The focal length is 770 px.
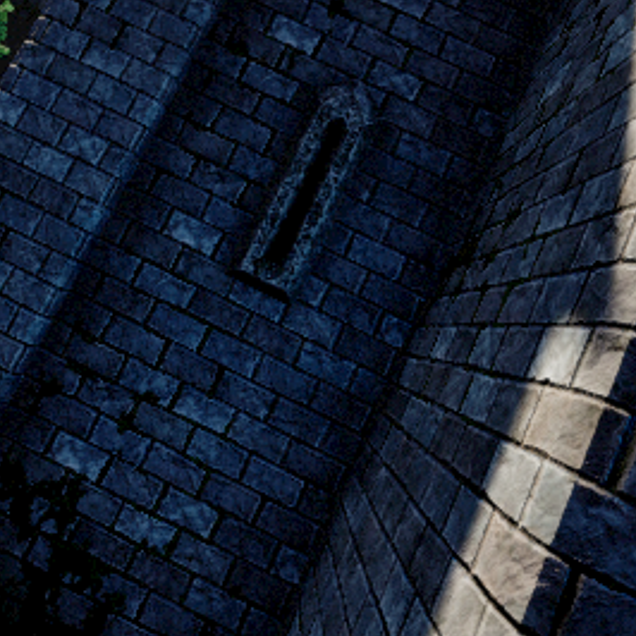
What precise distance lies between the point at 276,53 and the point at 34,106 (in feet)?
5.24

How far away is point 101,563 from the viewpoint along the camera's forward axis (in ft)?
15.9

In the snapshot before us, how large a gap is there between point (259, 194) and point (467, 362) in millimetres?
2127

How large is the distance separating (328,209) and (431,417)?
1.81 meters

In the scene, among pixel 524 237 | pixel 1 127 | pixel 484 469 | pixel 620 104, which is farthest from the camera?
pixel 1 127

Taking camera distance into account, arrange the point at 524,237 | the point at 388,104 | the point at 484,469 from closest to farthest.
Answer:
the point at 484,469 < the point at 524,237 < the point at 388,104

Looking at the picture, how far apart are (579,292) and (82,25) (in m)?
3.71

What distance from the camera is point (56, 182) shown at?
4.62m

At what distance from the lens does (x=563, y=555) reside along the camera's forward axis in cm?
194

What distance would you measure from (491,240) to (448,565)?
1.80 m

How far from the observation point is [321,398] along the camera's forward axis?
4909 millimetres

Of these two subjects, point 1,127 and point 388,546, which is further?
point 1,127

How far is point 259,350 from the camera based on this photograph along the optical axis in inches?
193

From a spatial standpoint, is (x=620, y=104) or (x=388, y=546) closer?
(x=620, y=104)

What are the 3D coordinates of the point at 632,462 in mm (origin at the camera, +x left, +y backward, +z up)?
(-744, -1938, -324)

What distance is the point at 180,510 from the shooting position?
4861mm

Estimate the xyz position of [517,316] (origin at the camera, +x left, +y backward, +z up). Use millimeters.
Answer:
(-725, -2857, 24)

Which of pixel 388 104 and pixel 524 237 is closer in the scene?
pixel 524 237

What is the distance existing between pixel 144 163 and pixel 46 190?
0.63 metres

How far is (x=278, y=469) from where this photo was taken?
4.89 metres

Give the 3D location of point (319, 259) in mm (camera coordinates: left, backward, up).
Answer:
(-5, -4914, 398)

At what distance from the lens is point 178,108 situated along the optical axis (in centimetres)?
487

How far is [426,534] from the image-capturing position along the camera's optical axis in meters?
2.85
